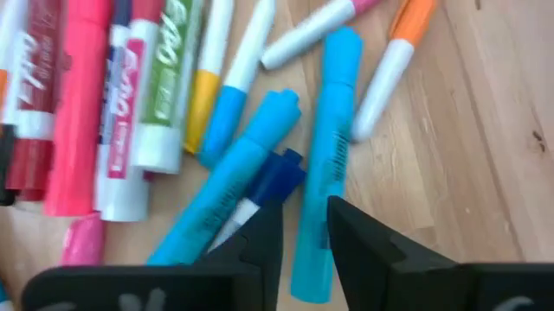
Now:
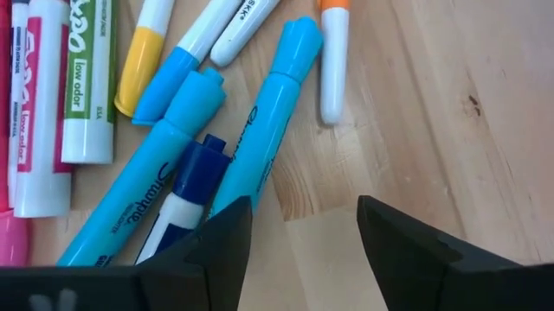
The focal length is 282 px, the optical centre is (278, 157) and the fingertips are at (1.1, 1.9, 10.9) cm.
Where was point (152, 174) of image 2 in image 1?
[230, 185]
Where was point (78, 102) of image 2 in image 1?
[163, 109]
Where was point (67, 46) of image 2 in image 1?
[156, 57]
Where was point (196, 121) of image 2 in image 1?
[274, 137]
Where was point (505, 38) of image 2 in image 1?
out of view
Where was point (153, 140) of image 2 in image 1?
[235, 155]
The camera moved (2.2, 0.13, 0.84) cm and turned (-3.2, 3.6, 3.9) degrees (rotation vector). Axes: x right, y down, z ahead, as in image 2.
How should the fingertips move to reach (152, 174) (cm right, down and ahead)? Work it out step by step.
Match in image 1: (230, 185)
Lens distortion: small
With the camera's turn undone = (230, 185) rotated by (3.2, -3.6, -3.9) degrees = (213, 173)
Parallax in x = 213 - 152 = 61 px
Pixels from centre = 213 - 278 = -65 px
Depth = (focal length × move right - pixels from centre × move ahead) / parallax = (282 × 2.2 - (-65) × 0.84) / 61 = (620.4 - (-54.6)) / 61 = 675 / 61 = 11.1 cm
Right of the camera = (x - centre x) × depth / focal length = (152 - 278) × 11.1 / 282 = -5.0 cm
Down from the camera = (y - centre y) × depth / focal length = (174 - 157) × 11.1 / 282 = 0.7 cm
From the fingertips = (right, down, depth) - fingertips = (-5.0, 0.7, 11.1) - (1.1, 1.9, 10.9) = (-6.1, -1.2, 0.2) cm
Is that point where the fingertips would close? no
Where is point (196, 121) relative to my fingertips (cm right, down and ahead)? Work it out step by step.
Match in image 1: (274, 137)
Lens distortion: small
With the camera's turn undone = (274, 137) rotated by (3.2, -3.6, -3.9) degrees = (254, 122)
Parallax in x = 254 - 196 = 58 px
Pixels from centre = 254 - 278 = -24 px
Depth = (focal length × move right - pixels from centre × move ahead) / parallax = (282 × 2.2 - (-24) × 0.84) / 58 = (620.4 - (-20.16)) / 58 = 640.56 / 58 = 11.0 cm
Right of the camera = (x - centre x) × depth / focal length = (196 - 278) × 11.0 / 282 = -3.2 cm
Down from the camera = (y - centre y) × depth / focal length = (121 - 157) × 11.0 / 282 = -1.4 cm
From the fingertips = (right, down, depth) - fingertips = (-3.2, -1.4, 11.0) - (1.1, 1.9, 10.9) = (-4.3, -3.3, 0.1) cm
Is that point where the fingertips would close? no
